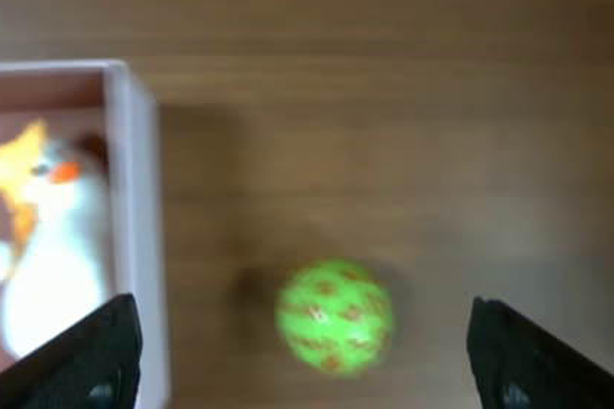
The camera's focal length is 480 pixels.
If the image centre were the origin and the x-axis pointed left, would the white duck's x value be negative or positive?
positive

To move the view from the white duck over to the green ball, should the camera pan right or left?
right

